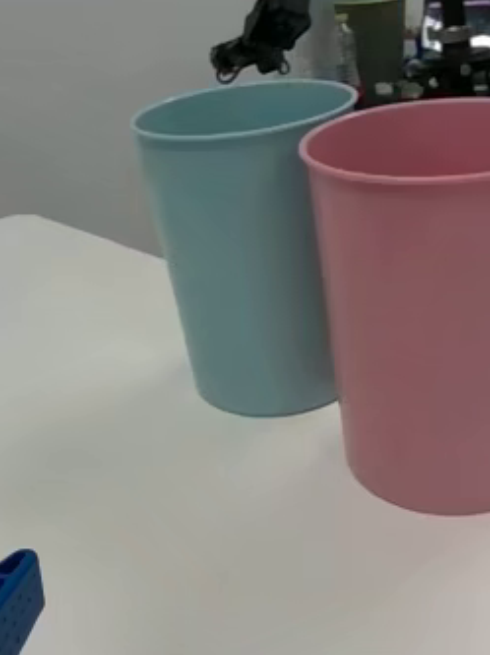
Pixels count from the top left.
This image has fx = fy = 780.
**Check which of pixel (x=321, y=512) and the pink bin at (x=449, y=299) is farther from the camera. Tell me briefly.**
For pixel (x=321, y=512) versus the pink bin at (x=449, y=299), the deeper object is pixel (x=321, y=512).

**Where in the image can you see a light blue bin?**
(x=246, y=242)

